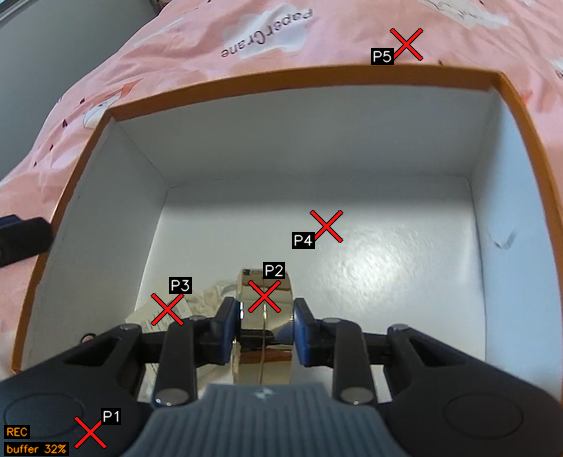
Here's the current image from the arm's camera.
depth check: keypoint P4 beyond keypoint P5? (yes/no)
No.

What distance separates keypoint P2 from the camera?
Approximately 13.9 cm.

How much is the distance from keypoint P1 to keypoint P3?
Approximately 19.2 cm.

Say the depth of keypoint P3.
Approximately 22.3 cm.

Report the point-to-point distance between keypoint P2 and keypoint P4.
Approximately 12.8 cm.

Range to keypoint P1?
Approximately 3.9 cm.

